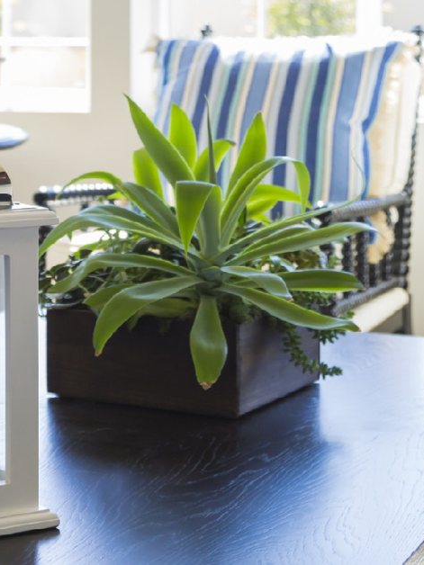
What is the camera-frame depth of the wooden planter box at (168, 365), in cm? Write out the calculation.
Edge pixels: (46, 360), (318, 375)
Actual size across the view ≈ 28.3 cm
Size in the image = √((318 - 46)² + (375 - 360)²) = 272 px
Focal length ≈ 1060 px
Distance = focal length · actual size / size in the image = 1060 · 28.3 / 272 = 110.3 cm
